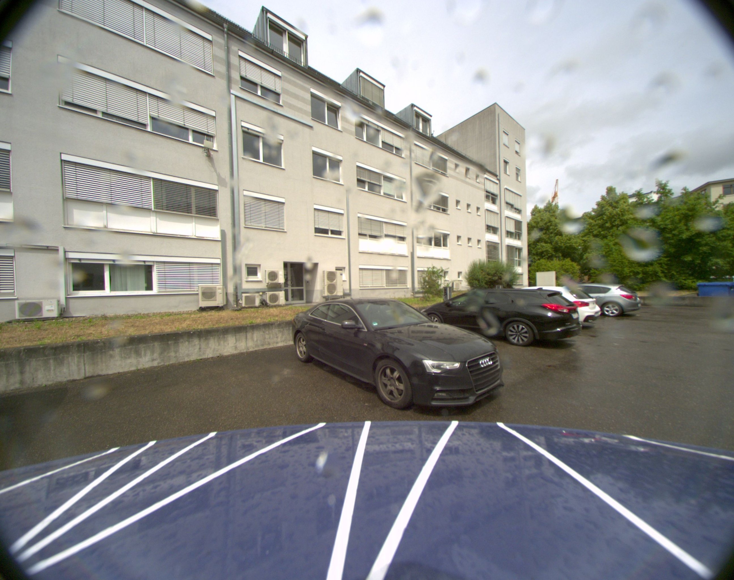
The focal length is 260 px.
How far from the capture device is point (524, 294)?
9.56 meters

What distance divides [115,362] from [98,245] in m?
6.27

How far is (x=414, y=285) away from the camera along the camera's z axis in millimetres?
18221

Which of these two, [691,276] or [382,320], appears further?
[691,276]

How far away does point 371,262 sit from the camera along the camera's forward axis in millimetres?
15850

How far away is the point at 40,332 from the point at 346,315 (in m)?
8.17

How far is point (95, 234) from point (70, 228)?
0.60 meters

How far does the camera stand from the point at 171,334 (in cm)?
608

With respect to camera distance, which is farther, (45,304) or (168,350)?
(45,304)

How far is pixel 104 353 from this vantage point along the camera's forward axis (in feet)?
15.7

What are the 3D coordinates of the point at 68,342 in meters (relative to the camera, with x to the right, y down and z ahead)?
(-6.14, 1.02, 5.29)

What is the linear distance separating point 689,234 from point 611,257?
461cm

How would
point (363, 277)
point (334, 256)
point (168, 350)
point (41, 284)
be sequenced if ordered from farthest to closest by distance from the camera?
point (363, 277), point (334, 256), point (41, 284), point (168, 350)

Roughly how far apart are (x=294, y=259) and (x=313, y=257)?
3.42ft

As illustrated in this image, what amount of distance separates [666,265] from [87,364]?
104ft

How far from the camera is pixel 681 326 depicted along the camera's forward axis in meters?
9.48

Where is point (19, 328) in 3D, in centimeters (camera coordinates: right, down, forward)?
(-1005, 102, 743)

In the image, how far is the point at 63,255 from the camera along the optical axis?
8.06 meters

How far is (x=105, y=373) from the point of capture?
4.78 meters

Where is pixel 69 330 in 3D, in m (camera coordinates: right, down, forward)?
(-8.03, 1.02, 6.93)

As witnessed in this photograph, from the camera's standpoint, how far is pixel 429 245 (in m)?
23.5

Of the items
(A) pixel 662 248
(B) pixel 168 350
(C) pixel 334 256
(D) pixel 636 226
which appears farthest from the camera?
(D) pixel 636 226

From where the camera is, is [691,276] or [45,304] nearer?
[45,304]
